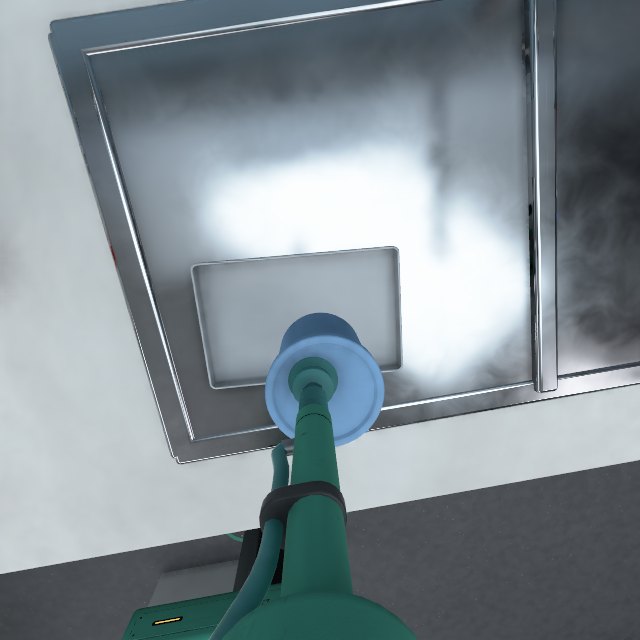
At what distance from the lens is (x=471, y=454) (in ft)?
1.657

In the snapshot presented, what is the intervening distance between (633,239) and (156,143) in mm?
600

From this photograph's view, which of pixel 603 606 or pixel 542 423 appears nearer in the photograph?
pixel 542 423

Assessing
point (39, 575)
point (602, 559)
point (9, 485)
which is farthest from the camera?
point (602, 559)

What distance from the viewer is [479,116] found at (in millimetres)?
403

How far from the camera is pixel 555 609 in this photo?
1.789 meters

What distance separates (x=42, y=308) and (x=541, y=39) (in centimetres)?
65.6

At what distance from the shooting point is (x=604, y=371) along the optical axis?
0.481 m

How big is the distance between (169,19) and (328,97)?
182 millimetres

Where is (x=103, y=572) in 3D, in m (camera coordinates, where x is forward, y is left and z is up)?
(1.592, 1.000, -1.166)

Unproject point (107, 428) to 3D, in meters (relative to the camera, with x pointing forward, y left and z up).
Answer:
(0.466, 0.287, -0.147)

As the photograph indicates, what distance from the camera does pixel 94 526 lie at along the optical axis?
1.634 feet

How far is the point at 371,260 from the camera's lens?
17.00 inches

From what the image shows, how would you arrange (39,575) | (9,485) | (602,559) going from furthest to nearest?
(602,559) > (39,575) > (9,485)

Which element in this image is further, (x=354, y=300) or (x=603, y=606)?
(x=603, y=606)

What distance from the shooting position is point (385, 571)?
1.677 metres

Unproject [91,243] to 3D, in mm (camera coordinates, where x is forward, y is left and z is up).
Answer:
(413, 273, 92)

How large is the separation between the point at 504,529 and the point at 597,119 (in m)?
1.851

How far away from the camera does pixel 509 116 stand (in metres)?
0.404

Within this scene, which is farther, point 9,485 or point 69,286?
point 9,485

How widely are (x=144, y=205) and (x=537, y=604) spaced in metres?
2.489

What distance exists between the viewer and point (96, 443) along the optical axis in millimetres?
470

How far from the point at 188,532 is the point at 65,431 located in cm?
22.5
